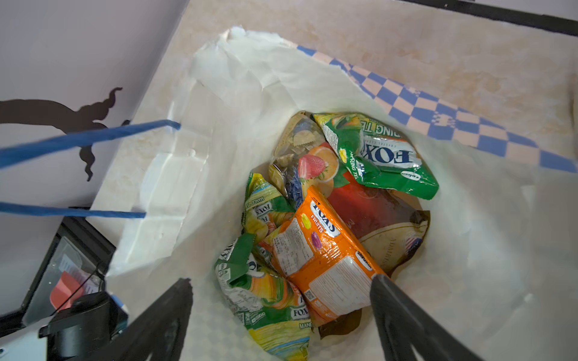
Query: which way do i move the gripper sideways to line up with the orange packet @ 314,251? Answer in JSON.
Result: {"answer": "right"}
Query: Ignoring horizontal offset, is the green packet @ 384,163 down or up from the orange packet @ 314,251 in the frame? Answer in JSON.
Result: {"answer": "up"}
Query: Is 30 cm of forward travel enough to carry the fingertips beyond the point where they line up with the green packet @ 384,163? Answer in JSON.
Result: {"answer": true}
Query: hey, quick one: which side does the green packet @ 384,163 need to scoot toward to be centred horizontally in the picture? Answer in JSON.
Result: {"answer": "left"}
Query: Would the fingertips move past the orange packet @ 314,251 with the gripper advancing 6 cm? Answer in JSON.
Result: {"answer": false}
